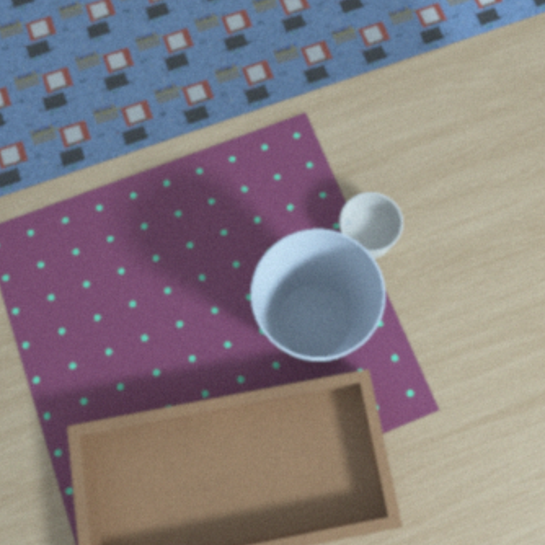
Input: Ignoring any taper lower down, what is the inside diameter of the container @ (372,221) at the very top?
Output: 0.050 meters.
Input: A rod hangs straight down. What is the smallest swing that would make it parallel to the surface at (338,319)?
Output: 90 degrees.
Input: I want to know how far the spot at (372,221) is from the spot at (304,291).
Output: 0.089 meters.
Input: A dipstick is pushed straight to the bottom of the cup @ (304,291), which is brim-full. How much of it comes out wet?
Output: 0.099 meters.
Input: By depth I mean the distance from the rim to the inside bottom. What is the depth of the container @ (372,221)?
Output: 0.024 meters.
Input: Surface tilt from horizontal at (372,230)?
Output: 0 degrees.
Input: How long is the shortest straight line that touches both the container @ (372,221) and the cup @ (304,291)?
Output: 0.030 meters.
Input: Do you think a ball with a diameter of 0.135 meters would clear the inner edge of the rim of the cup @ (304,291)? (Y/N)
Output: N.
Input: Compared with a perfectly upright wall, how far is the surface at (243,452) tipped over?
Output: 90 degrees.
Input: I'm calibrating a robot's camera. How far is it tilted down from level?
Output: 74 degrees.
